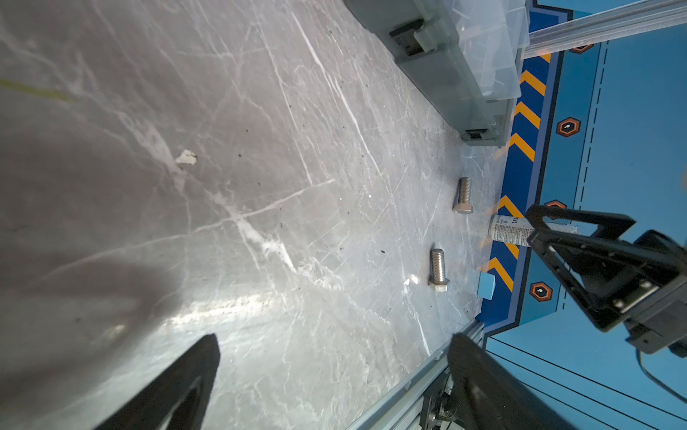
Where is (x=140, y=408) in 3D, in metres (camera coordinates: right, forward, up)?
(-0.050, 0.061, -0.047)

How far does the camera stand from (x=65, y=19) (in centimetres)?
7.4

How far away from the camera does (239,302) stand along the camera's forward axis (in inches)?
5.08

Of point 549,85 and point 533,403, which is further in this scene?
point 549,85

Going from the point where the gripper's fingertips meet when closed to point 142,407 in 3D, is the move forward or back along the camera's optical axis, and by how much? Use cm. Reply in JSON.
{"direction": "back", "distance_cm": 3.2}

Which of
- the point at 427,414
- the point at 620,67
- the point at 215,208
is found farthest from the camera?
the point at 620,67

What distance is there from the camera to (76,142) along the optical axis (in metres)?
0.079

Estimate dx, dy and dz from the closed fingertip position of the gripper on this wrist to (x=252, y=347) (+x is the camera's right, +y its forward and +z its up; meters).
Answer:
(-0.047, 0.044, -0.023)

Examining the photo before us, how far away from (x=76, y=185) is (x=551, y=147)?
2.806ft

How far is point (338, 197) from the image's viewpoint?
174 millimetres

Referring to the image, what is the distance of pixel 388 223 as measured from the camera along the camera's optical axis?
0.749 feet

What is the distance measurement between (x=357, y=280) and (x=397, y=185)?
92 mm

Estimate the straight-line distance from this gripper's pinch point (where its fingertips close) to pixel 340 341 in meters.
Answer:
0.116

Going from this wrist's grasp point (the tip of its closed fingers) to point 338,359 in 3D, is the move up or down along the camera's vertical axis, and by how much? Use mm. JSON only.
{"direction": "down", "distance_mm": 65}

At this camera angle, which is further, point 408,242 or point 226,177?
point 408,242

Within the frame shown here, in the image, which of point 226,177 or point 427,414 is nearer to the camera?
point 226,177

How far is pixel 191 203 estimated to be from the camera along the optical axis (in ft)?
0.349

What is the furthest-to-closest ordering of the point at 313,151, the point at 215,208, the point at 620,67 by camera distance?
the point at 620,67
the point at 313,151
the point at 215,208

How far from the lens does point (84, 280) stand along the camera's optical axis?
8.5 centimetres

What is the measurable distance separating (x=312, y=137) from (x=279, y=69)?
0.038 m

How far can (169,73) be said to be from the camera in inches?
3.72

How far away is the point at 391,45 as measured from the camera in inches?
7.21

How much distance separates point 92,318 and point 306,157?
0.379 feet

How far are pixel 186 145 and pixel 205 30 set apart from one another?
4.6 centimetres

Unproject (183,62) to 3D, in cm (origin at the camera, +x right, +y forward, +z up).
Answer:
(-6.1, 9.7, 5.6)

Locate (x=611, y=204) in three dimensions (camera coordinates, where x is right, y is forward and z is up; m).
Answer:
(0.629, 0.545, 0.014)

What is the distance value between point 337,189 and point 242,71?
0.288 ft
